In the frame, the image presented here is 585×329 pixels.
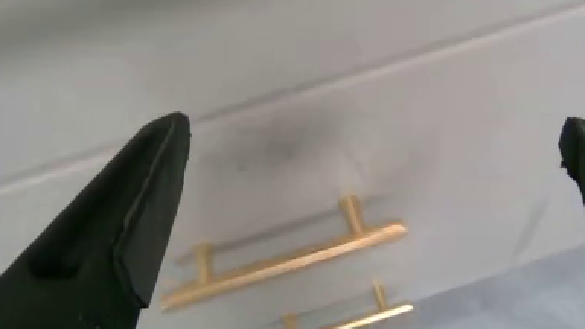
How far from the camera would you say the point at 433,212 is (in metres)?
0.32

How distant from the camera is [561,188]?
358mm

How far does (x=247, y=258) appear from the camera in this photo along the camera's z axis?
311mm

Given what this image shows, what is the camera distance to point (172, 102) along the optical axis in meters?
0.19

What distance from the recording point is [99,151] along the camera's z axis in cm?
20.3

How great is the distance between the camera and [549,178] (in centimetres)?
33.1

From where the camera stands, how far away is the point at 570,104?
0.25 m

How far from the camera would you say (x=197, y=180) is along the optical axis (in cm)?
23.2
